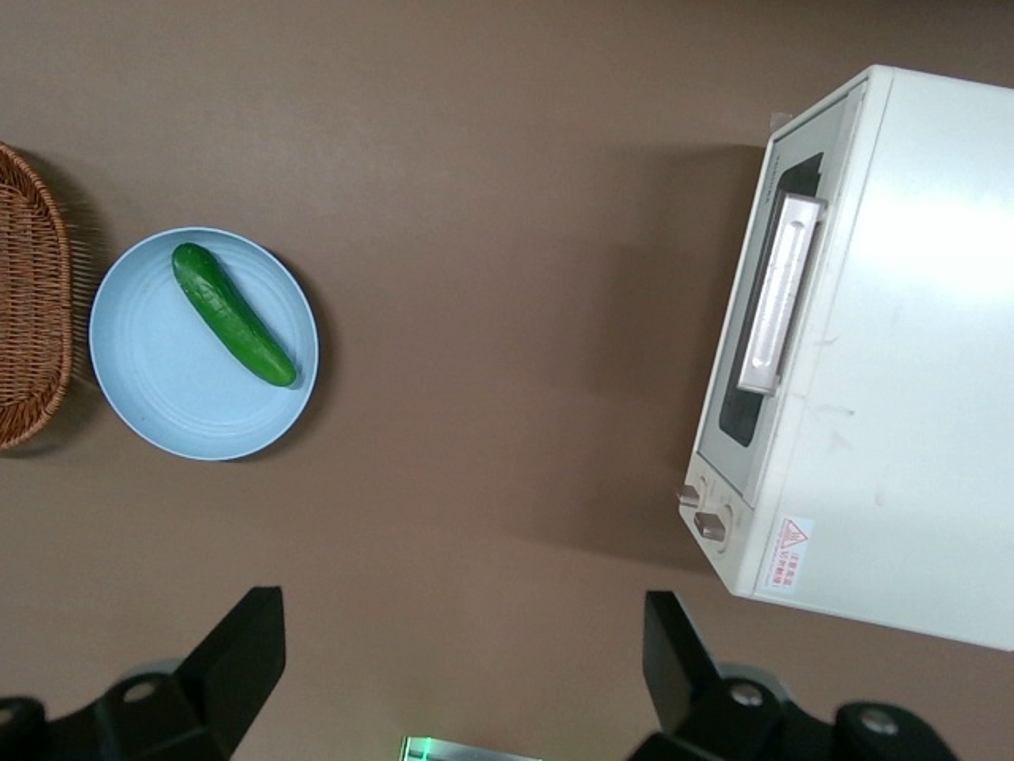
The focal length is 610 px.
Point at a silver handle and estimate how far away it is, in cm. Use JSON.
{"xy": [800, 210], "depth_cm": 40.0}
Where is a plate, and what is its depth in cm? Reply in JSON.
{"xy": [170, 379], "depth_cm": 61.3}
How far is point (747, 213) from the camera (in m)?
0.585
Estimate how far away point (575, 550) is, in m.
0.638
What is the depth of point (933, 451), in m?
0.404
